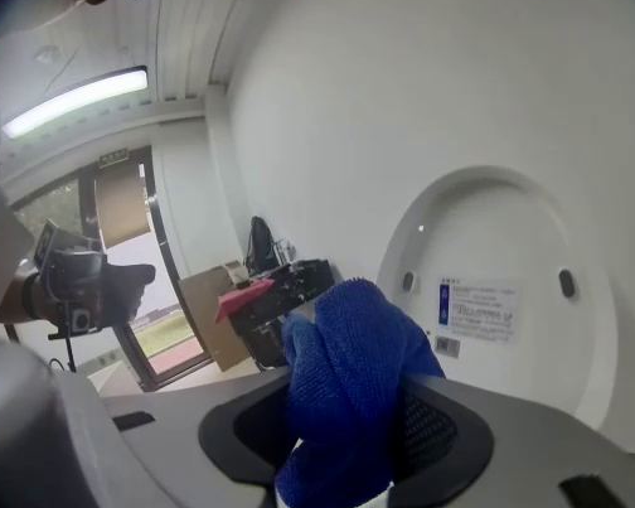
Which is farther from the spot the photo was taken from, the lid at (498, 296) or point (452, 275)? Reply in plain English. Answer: Comparing how far the lid at (498, 296) and point (452, 275) are from the camera, the farther is point (452, 275).
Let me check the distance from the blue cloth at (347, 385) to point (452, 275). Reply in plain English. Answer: Straight-line distance, the blue cloth at (347, 385) to point (452, 275): 11.2in.
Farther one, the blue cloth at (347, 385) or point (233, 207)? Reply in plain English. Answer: Of the blue cloth at (347, 385) and point (233, 207), the one sitting further away is point (233, 207).
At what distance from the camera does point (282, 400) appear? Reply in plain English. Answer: From the lens, point (282, 400) is about 2.9in away.
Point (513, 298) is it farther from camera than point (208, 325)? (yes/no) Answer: no
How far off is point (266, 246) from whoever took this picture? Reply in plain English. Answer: The depth of point (266, 246) is 54.4in.
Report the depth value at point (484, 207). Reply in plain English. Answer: Point (484, 207) has a depth from the camera of 8.3in.
